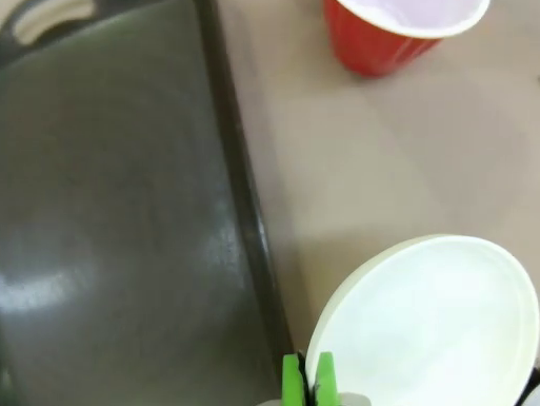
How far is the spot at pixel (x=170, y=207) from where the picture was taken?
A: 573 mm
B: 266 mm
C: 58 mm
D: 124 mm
B
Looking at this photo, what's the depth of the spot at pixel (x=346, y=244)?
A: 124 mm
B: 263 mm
B
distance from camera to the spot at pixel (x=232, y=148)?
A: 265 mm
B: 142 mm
A
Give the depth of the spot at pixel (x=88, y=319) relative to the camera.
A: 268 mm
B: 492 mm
A
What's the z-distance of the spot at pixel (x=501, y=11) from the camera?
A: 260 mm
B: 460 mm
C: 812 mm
A
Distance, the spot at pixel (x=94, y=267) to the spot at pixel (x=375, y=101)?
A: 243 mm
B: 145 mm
A
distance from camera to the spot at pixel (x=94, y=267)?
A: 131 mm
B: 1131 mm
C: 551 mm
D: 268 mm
D
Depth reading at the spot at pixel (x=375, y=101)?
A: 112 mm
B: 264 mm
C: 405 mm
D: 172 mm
B
